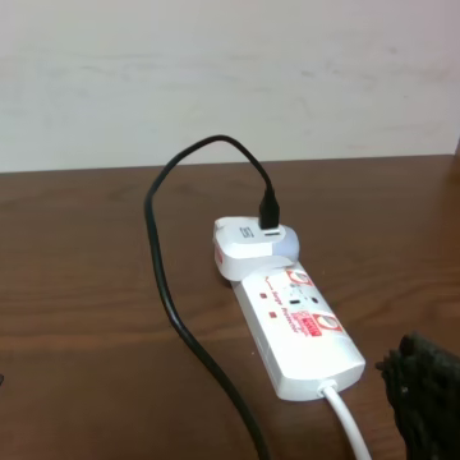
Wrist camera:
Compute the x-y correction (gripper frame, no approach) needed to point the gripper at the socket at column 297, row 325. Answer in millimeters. Right 86mm, then down 116mm
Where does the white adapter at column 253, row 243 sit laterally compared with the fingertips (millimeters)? Right 66mm
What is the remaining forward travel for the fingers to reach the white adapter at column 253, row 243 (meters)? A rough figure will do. 0.25m
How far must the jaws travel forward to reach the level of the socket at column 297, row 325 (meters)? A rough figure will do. 0.17m
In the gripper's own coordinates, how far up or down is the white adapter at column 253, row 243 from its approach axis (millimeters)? Down 91mm
